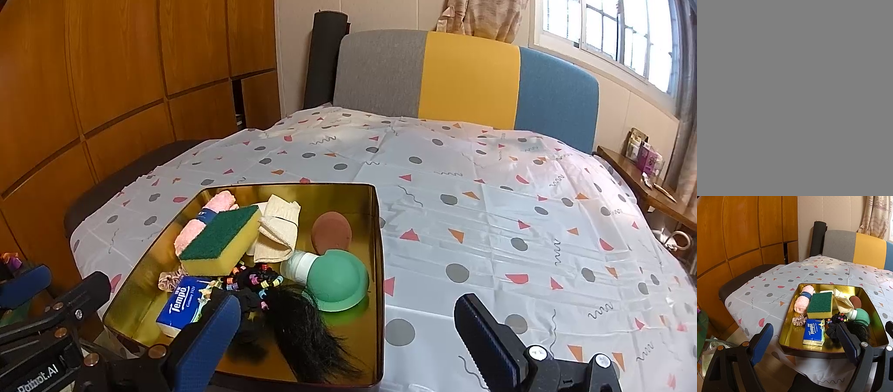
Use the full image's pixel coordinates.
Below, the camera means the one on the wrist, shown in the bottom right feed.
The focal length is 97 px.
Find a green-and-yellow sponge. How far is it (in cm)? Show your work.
Location: (820, 305)
Opposite edges: (808, 305), (832, 305)
Size in the image = 832 - 808 = 24 px
True size: about 7.1 cm
Distance from the camera = focal length * true size / size in the image = 97 * 7.1 / 24 = 28.7 cm
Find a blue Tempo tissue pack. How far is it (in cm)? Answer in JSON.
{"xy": [814, 332], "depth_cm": 23.4}
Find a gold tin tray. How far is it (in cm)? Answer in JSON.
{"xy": [877, 316], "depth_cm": 23.1}
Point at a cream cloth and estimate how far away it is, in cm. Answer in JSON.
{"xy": [842, 301], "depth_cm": 27.6}
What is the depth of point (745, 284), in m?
0.520
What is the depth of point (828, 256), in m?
1.052
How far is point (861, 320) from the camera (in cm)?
25.1
